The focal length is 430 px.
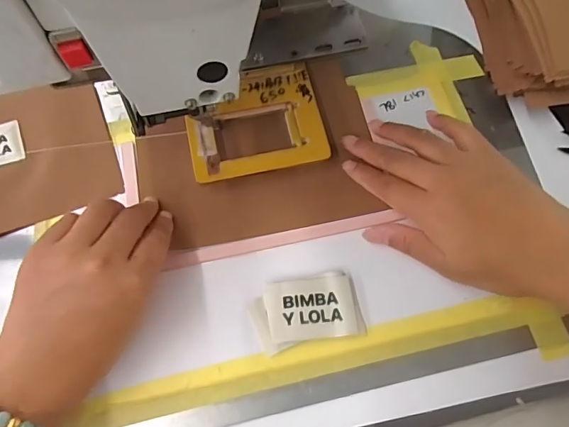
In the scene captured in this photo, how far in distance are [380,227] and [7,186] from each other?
0.286 metres

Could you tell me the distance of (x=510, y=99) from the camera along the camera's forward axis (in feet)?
1.228

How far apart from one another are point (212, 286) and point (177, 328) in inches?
1.45

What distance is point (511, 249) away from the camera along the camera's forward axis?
0.873 ft

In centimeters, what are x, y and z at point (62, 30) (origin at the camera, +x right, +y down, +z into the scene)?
(-11.0, -9.1, 21.5)

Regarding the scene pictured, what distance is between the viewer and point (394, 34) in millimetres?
413

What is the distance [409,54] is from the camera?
0.401 meters

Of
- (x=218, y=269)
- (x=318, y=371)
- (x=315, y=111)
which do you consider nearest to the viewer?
(x=318, y=371)

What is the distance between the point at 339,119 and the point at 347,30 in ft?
0.250

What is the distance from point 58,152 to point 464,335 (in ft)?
1.113

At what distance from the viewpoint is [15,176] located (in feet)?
1.125

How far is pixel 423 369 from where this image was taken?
29.4cm

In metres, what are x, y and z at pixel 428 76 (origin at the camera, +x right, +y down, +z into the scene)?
(0.129, -0.122, 0.389)

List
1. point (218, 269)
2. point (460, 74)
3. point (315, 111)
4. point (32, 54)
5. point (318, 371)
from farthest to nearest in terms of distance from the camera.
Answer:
1. point (460, 74)
2. point (315, 111)
3. point (218, 269)
4. point (318, 371)
5. point (32, 54)

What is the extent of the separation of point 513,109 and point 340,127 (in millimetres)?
151

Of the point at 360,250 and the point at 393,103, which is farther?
the point at 393,103

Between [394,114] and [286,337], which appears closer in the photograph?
[286,337]

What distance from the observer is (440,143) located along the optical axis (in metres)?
0.309

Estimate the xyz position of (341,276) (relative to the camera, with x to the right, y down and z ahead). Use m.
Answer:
(0.041, 0.045, 0.310)

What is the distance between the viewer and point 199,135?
341mm

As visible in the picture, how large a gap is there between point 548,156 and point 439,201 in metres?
0.135

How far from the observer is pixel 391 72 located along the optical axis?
0.392 metres

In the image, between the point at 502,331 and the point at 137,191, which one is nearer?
the point at 502,331
